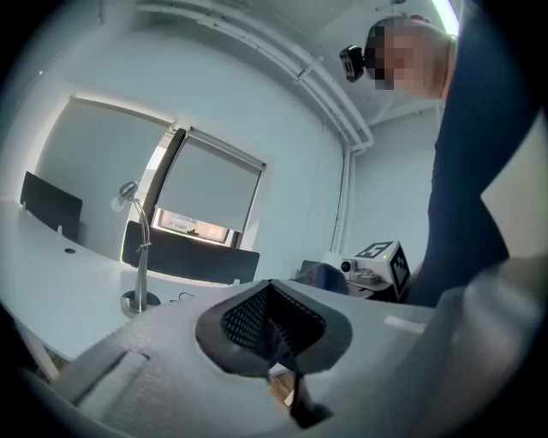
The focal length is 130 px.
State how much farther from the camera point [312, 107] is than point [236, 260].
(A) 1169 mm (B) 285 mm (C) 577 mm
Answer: (C)
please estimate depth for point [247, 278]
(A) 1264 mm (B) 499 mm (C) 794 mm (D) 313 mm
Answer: (C)
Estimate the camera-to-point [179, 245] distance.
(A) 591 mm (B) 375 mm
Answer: (A)
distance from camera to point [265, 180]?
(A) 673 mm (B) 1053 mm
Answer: (B)
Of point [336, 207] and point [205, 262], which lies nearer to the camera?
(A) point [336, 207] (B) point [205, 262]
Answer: (B)
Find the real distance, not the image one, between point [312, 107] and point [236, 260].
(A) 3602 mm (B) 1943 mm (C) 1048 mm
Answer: (B)
